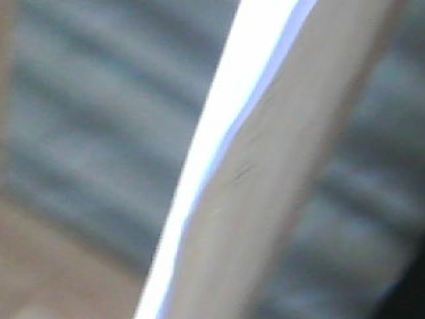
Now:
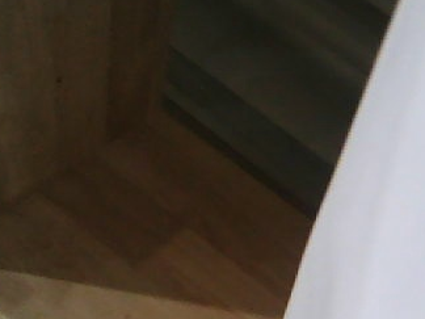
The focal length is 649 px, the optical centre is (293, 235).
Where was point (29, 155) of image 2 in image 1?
out of view
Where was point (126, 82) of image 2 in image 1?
out of view
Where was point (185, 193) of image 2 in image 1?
[29, 270]
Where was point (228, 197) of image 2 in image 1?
[74, 271]
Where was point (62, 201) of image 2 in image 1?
out of view
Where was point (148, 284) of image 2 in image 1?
out of view
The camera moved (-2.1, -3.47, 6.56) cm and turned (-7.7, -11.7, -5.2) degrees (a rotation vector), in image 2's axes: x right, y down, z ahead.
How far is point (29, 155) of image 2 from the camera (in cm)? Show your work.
Match in image 1: out of view, so can't triangulate
Depth ≈ 58.7 cm
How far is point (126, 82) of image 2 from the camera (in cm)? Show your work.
Match in image 1: out of view, so can't triangulate
Depth ≈ 63.8 cm
